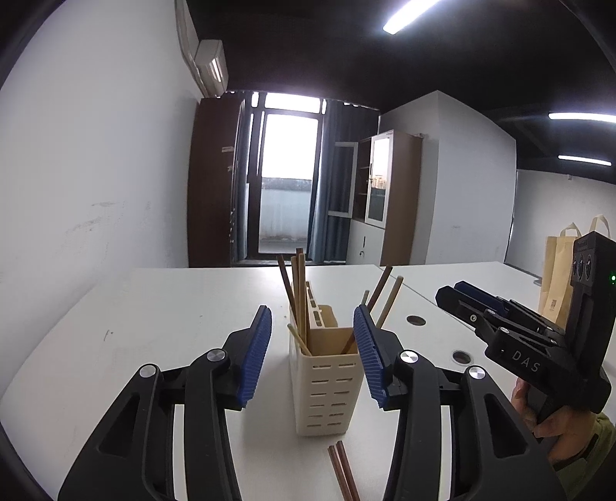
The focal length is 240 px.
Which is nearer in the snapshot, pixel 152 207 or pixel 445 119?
pixel 152 207

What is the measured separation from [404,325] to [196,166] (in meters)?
2.04

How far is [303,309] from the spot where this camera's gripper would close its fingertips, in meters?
0.09

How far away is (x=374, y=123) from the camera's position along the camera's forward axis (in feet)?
9.39

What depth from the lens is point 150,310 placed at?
0.47m

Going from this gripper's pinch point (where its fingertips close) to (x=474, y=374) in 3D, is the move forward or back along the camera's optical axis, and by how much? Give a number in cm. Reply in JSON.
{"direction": "back", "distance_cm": 6.7}

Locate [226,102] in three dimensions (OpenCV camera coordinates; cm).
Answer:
(-77.4, -136.9, 171.2)

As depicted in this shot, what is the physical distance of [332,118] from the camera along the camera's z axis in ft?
9.06

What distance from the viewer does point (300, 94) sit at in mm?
2597

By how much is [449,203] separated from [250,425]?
2.37 m

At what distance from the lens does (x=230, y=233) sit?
6.759 feet

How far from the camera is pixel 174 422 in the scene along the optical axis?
21.1cm

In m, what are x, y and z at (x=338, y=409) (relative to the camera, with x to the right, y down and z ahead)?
(0.028, 0.166, 0.215)

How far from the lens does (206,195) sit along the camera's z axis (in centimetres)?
190.9

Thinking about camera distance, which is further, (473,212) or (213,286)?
(473,212)

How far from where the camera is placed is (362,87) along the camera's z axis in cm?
239.5

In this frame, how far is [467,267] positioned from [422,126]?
173.5 cm

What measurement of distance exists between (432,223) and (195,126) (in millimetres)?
2367

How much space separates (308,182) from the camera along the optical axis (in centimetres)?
313.0

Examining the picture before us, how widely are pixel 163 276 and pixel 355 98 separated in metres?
3.11

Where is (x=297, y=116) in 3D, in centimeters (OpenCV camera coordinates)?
(-20.0, -188.4, 282.9)

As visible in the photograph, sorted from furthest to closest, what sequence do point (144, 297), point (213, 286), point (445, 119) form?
1. point (445, 119)
2. point (213, 286)
3. point (144, 297)

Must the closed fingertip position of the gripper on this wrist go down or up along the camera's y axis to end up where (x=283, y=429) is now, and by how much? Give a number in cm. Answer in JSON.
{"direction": "down", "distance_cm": 18.9}

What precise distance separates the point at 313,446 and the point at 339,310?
0.39 m

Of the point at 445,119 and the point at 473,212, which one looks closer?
the point at 445,119

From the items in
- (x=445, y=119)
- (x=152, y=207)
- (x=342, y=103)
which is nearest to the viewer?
(x=152, y=207)

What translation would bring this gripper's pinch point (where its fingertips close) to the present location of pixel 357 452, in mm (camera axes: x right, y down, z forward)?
(55, 204, 78)
